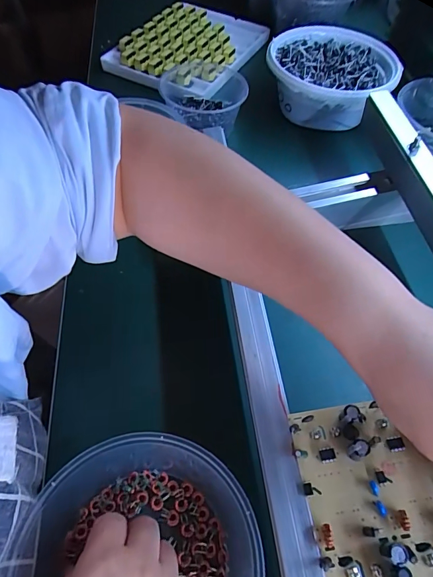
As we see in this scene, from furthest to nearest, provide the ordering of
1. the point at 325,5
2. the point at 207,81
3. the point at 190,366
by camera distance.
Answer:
the point at 325,5 > the point at 207,81 > the point at 190,366

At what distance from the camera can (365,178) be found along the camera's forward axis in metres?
0.415

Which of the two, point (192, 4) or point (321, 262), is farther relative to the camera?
point (192, 4)

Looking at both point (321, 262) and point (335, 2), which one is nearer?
point (321, 262)

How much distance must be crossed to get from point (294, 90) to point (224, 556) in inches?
20.98

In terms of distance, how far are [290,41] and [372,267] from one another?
0.517 m

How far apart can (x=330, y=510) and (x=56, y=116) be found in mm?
270

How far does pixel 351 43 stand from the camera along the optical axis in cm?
58.1

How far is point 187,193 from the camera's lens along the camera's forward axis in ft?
0.700

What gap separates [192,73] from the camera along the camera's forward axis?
1.880 feet

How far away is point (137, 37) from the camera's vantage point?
2.038ft

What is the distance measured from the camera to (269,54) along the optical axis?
0.531 meters

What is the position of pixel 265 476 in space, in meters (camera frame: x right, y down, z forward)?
(0.031, 0.121, 0.238)

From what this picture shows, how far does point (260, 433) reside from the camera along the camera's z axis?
9.80 inches

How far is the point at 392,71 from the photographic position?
20.33 inches

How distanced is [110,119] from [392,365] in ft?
0.649

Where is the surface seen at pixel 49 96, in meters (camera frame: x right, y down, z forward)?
(-0.091, -0.104, 0.201)

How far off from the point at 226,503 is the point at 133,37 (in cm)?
66.8

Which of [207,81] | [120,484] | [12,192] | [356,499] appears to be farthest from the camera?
[207,81]

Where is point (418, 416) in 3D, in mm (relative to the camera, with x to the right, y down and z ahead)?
(97, 61, 178)

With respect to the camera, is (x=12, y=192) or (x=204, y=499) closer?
(x=12, y=192)

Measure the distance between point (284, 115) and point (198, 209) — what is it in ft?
1.418

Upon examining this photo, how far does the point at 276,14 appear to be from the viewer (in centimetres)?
70.1
